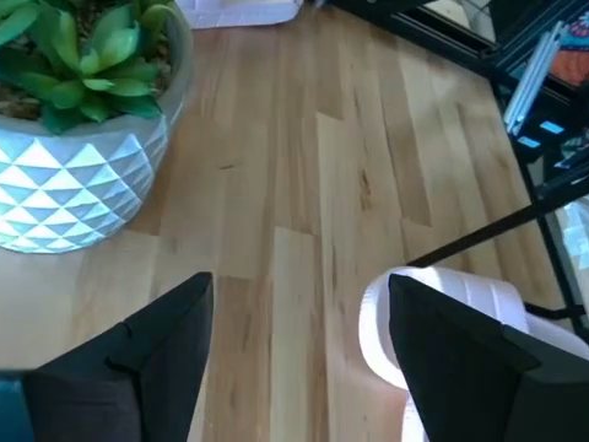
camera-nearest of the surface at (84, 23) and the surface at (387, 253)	surface at (84, 23)
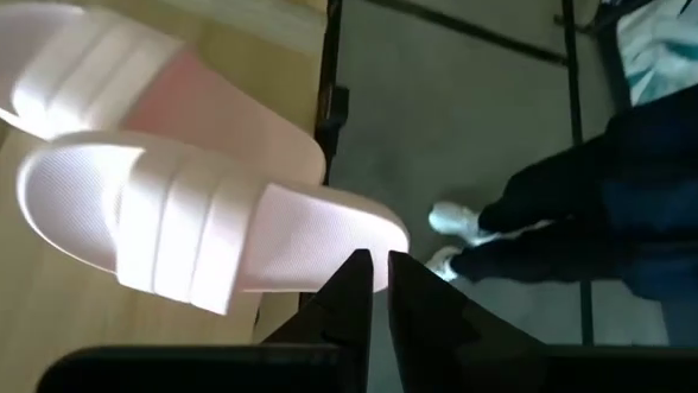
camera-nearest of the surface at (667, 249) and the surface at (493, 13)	surface at (667, 249)
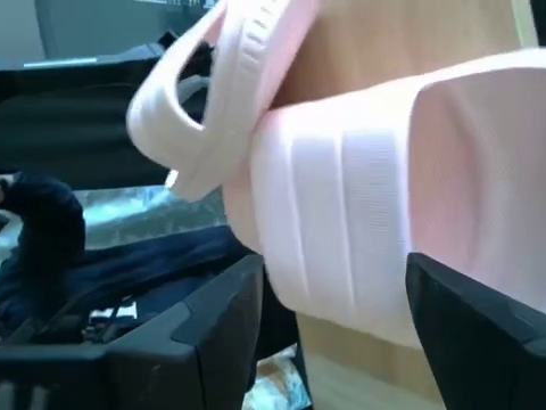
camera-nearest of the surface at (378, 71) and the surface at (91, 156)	surface at (378, 71)
